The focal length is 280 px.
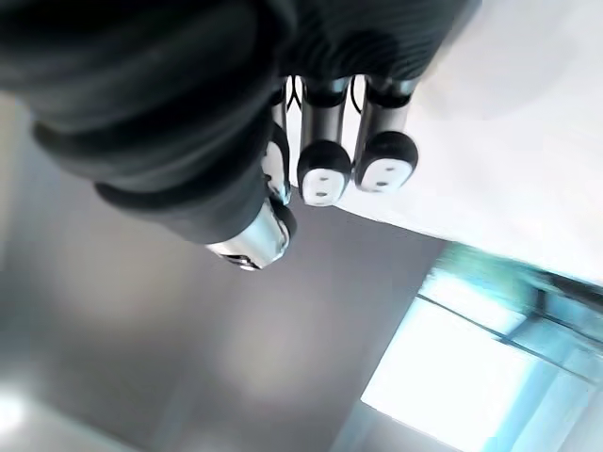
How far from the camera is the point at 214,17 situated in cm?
4.6

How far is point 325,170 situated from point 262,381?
4.400 ft

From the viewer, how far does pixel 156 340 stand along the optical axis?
127.6 centimetres

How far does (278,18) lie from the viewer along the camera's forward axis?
0.06 meters

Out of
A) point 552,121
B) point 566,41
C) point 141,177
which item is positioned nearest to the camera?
point 141,177

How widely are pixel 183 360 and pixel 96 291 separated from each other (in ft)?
1.60

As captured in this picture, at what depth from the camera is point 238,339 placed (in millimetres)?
1245

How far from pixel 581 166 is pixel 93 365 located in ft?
5.68

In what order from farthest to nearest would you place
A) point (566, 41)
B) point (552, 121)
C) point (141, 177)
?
point (552, 121) > point (566, 41) > point (141, 177)

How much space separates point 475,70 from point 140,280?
1.34m

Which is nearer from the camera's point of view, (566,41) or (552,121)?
(566,41)

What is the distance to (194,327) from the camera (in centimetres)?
125.1

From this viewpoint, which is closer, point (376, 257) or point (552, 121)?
point (552, 121)

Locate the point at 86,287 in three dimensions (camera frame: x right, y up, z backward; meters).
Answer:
(-0.917, -0.223, -1.256)

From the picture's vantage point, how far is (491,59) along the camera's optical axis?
157 millimetres

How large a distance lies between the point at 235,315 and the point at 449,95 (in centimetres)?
117.6

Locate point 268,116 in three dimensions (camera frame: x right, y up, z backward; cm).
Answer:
(-0.7, 3.2, -7.5)

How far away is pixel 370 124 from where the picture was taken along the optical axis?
12.2cm

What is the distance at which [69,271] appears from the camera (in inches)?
49.16

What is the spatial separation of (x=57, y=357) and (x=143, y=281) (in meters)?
0.61

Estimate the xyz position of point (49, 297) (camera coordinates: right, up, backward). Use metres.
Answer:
(-1.105, -0.271, -1.280)

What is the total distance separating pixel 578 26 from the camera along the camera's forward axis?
11.9 cm

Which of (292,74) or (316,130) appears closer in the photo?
(292,74)
